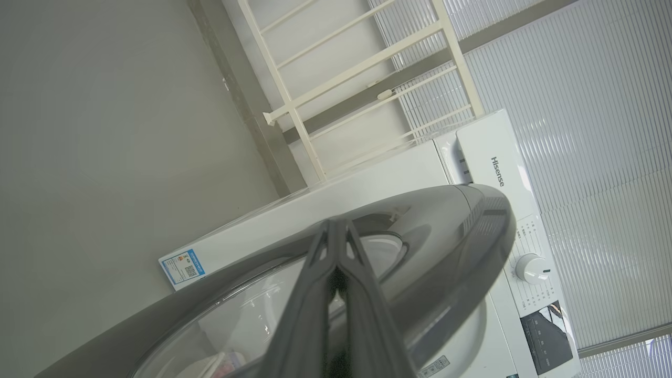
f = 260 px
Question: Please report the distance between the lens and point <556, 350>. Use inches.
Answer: Somewhere near 19.4 in.

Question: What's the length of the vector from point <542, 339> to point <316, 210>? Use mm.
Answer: 517 mm or so.

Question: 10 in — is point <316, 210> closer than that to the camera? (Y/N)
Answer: N

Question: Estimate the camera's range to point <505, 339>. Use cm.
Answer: I'd say 49.4 cm.

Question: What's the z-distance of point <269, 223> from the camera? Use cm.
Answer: I'd say 52.2 cm.

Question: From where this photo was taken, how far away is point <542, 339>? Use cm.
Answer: 49.3 cm.

